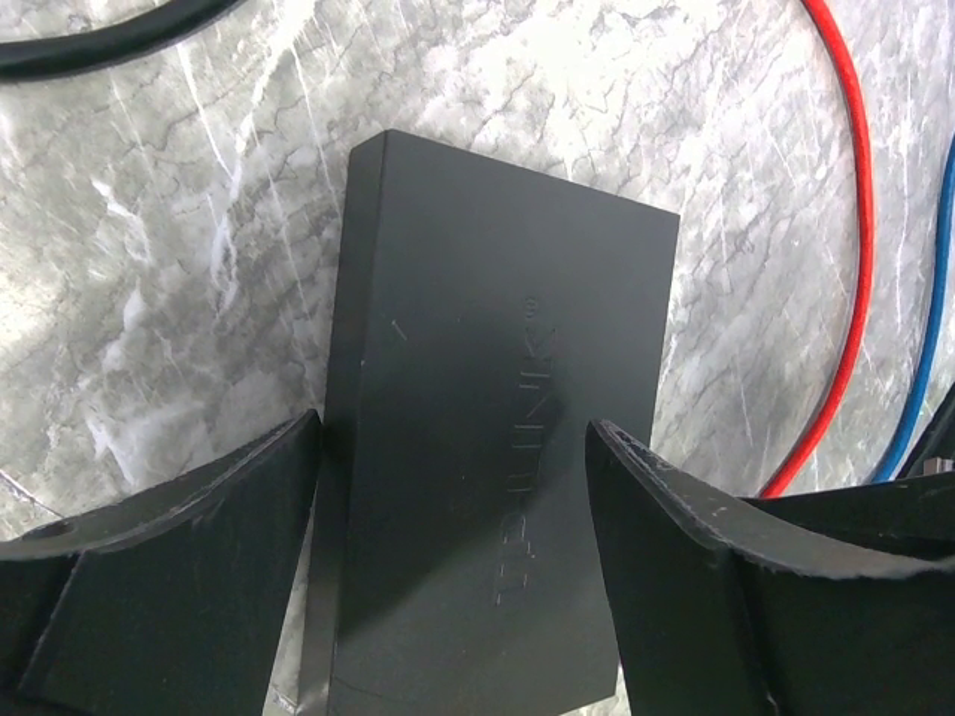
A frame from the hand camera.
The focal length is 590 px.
Question: Quick sanity check: is the black box @ (x=502, y=297) closer than 10 millimetres to the end effector tips?
Answer: no

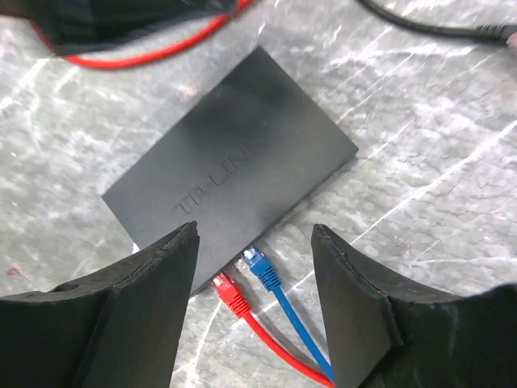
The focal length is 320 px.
Question: Quick sanity check: is the red plug @ (x=230, y=294) closer than 50 millimetres to the end effector tips?
Answer: no

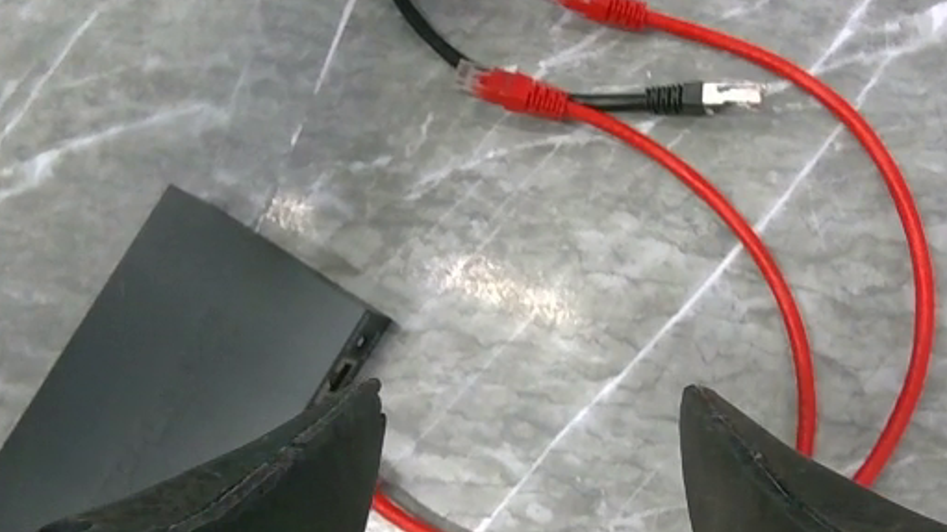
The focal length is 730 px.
Question: Quick sanity check: is the red plug @ (x=606, y=6) closer than 500 millimetres to the end effector tips?
Answer: yes

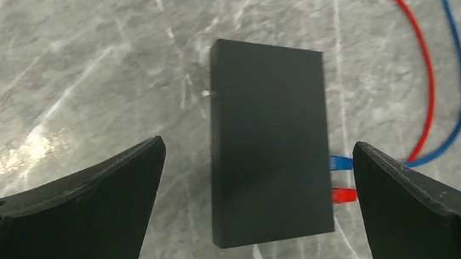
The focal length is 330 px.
Question: Quick sanity check: is the black box @ (x=270, y=174) closer than 200 millimetres to the end effector tips?
Answer: yes

